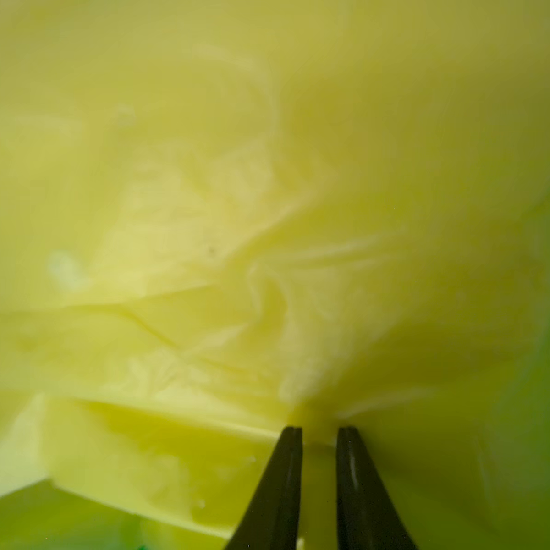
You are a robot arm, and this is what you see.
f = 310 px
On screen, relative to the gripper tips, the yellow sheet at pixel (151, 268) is higher.
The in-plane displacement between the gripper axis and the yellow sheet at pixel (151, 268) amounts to 4.5 cm left and 5.2 cm up.
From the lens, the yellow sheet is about 8.2 cm away.
